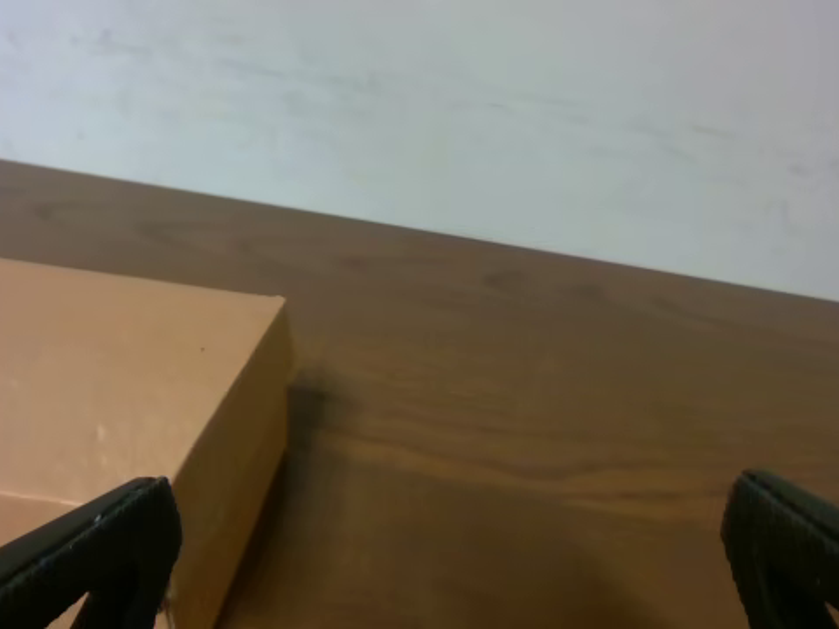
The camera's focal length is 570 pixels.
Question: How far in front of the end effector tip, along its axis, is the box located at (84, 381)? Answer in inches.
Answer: 3.9 inches

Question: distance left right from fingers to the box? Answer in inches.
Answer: 5.1 inches left

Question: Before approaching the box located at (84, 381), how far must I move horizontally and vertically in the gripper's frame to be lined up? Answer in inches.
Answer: 5.1 inches left / 1.3 inches down

